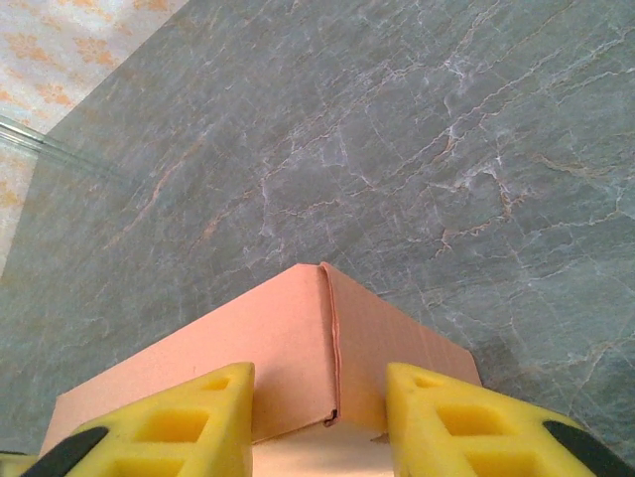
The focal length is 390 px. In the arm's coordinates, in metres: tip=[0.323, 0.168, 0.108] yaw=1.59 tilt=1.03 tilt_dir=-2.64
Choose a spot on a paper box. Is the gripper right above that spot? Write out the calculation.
Paper box: at (320, 338)
Spot straight below the gripper: (323, 381)
Offset right in the picture ≈ 0.003 m
Offset up in the picture ≈ 0.010 m
Picture right, in the arm's axes = (cos(yaw), sin(yaw)) = (cos(1.59), sin(1.59)) = (-0.019, 1.000)
Picture up, in the arm's axes = (-sin(yaw), cos(yaw)) = (-1.000, -0.019)
Move = offset right × picture right + offset up × picture up = 0.003 × (-0.019, 1.000) + 0.010 × (-1.000, -0.019) = (-0.010, 0.003) m
Target = tip + move = (0.323, 0.168) + (-0.010, 0.003) = (0.313, 0.171) m
Distance to move = √((-0.010)² + 0.003²) = 0.010 m
Lined up (within 0.02 m)? 0.010 < 0.02, so yes
